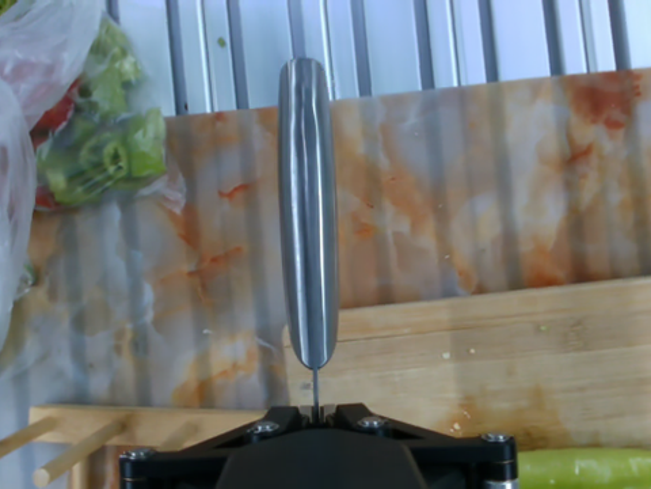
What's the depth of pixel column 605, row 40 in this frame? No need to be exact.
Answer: ~39 cm
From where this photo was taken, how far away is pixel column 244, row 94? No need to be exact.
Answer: ~40 cm
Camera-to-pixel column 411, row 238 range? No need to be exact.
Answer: ~39 cm
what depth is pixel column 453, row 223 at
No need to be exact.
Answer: ~39 cm
